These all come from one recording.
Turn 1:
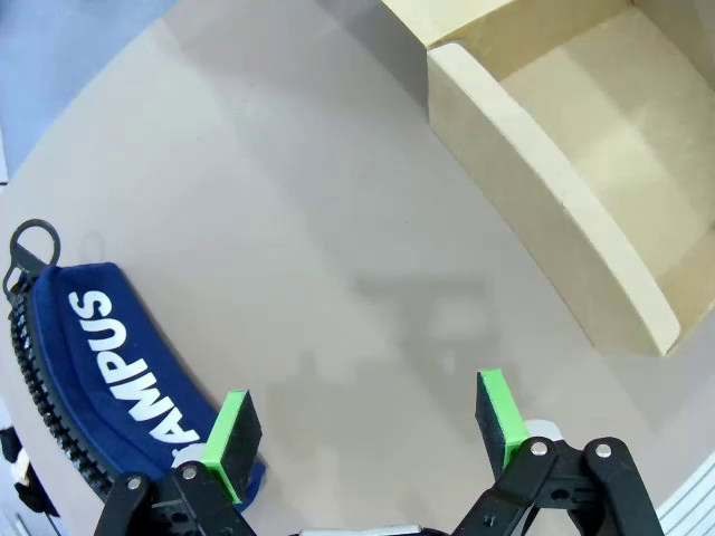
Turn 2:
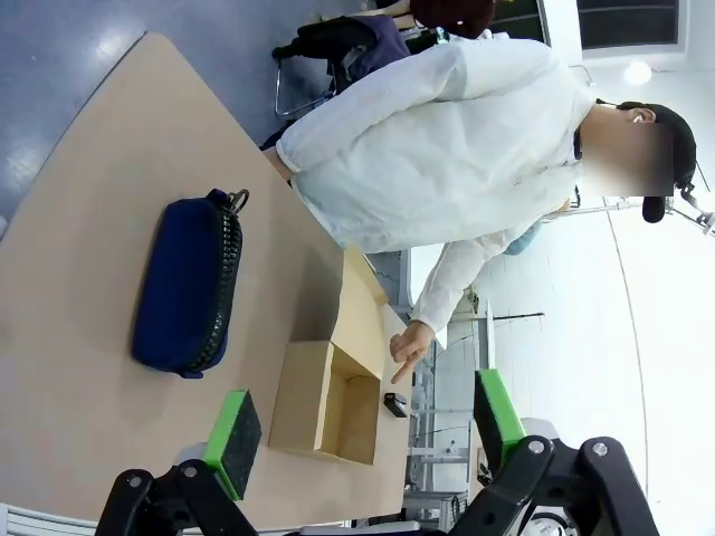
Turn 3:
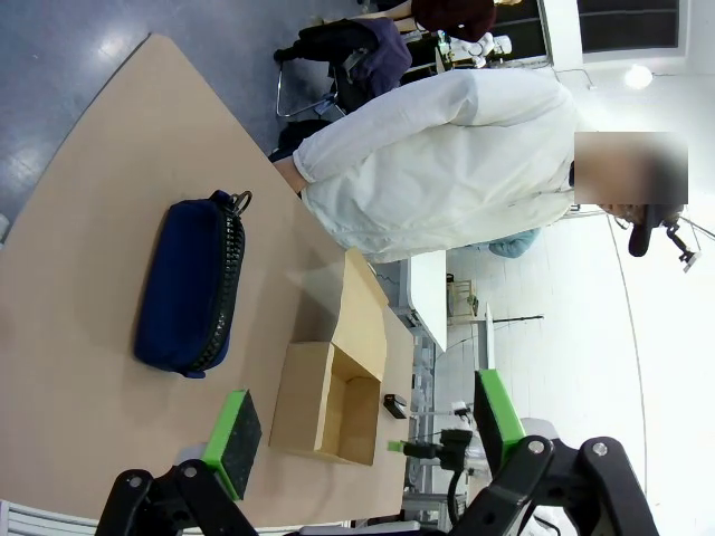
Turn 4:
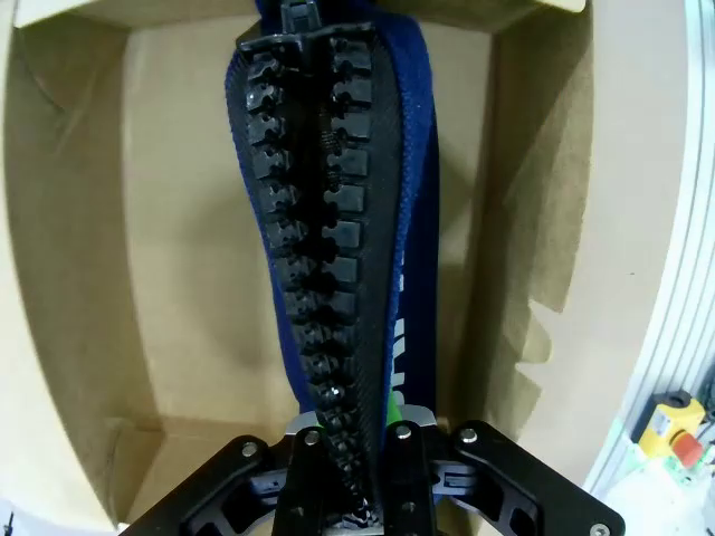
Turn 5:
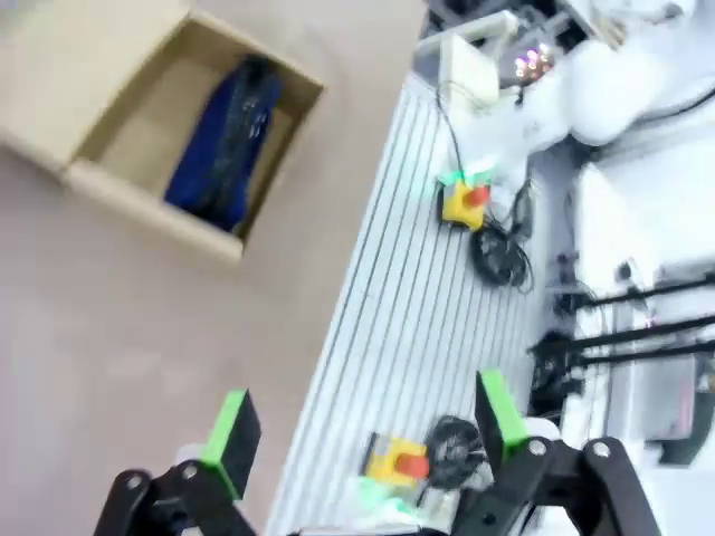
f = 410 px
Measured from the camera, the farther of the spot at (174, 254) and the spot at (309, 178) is the spot at (309, 178).
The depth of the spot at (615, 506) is 7.1 centimeters.
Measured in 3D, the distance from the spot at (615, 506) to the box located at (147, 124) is 49.2 centimeters.
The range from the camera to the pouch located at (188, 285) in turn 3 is 43.5 centimeters.
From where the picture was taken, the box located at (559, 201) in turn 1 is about 16.1 centimeters away.
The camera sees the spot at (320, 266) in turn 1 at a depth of 25.9 centimeters.
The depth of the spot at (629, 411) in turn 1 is 21.7 centimeters.
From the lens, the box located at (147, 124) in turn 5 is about 39.2 centimeters away.
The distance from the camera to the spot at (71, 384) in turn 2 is 32.1 centimeters.
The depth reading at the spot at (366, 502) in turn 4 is 9.6 centimeters.
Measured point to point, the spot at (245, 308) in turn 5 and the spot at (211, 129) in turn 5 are 19.0 centimeters apart.
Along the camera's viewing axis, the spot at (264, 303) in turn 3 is 64.0 centimeters out.
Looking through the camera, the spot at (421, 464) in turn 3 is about 347.9 centimeters away.
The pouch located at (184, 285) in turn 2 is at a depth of 43.2 centimeters.
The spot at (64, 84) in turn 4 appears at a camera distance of 11.5 centimeters.
